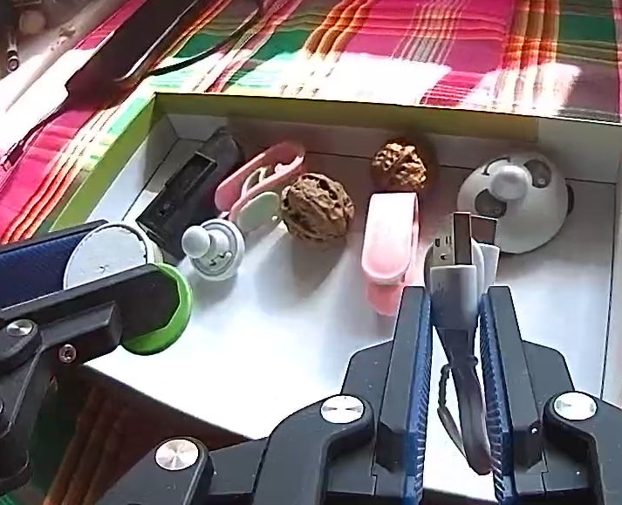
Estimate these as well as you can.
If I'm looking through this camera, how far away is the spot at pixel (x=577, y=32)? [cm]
27.7 cm
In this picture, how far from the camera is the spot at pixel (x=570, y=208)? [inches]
7.8 in
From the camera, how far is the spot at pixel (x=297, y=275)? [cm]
22.7 cm
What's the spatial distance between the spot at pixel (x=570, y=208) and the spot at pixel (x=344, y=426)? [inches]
6.3 in
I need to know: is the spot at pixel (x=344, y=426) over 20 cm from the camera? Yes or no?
No
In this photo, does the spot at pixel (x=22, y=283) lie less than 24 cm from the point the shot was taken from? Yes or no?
Yes
